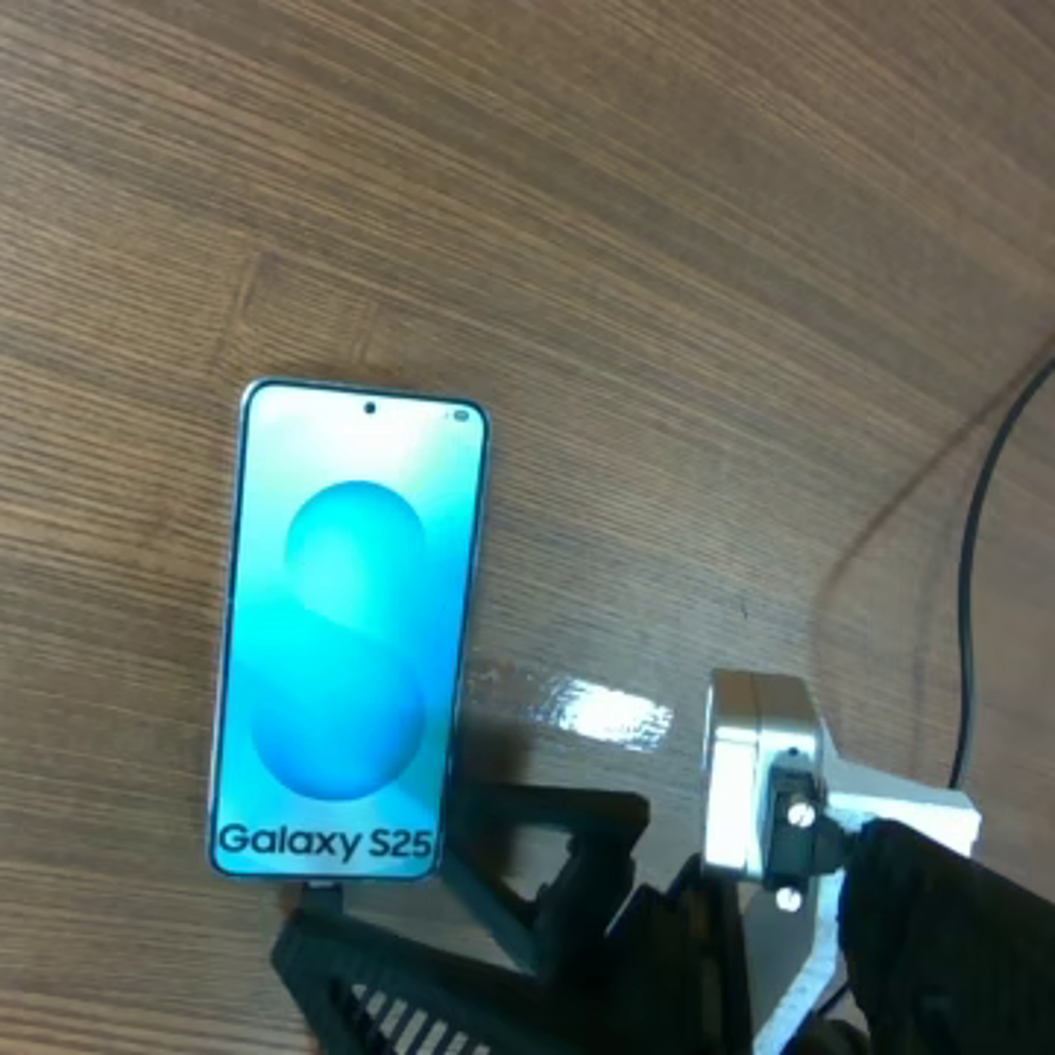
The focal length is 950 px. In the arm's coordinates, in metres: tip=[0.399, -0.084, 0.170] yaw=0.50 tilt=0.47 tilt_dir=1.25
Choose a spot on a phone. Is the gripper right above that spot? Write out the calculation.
Phone: at (361, 464)
Spot straight below the gripper: (168, 559)
Gap right in the image: about 0.052 m
Gap up in the image: about 0.026 m
Image right, in the arm's axes = (cos(yaw), sin(yaw)) = (cos(0.50), sin(0.50)) = (0.878, 0.479)
Image up, in the arm's axes = (-sin(yaw), cos(yaw)) = (-0.479, 0.878)
Move = gap right * image right + gap up * image up = 0.052 * (0.878, 0.479) + 0.026 * (-0.479, 0.878) = (0.033, 0.048) m
Target = tip + move = (0.399, -0.084) + (0.033, 0.048) = (0.432, -0.036) m
Length of the move = sqrt(0.033^2 + 0.048^2) = 0.058 m
Lined up (within 0.02 m)? 0.058 >= 0.02, so no
